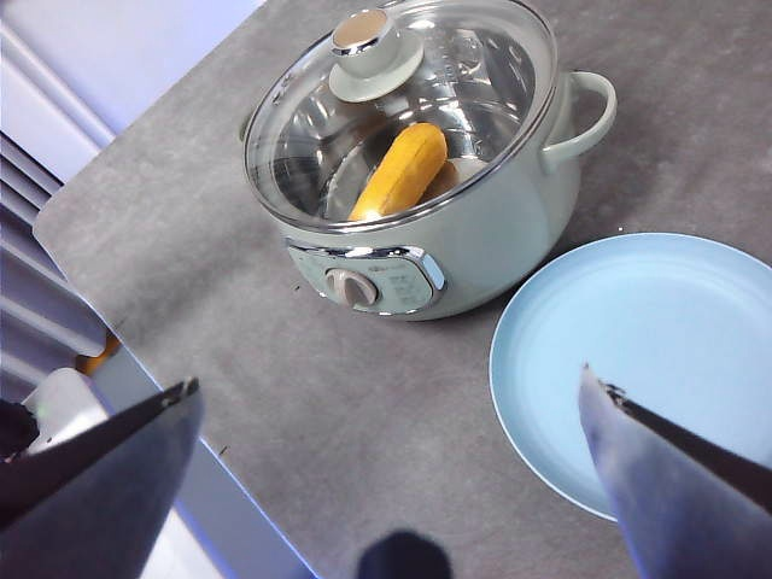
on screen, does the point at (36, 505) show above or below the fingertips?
below
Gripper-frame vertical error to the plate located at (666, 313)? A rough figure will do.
down 8 cm
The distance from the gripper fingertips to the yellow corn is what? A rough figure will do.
32 cm
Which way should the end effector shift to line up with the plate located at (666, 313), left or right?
right
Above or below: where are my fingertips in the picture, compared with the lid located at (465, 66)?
below
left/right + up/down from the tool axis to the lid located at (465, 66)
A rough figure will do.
right 6 cm / up 8 cm
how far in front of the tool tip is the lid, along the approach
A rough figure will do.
36 cm
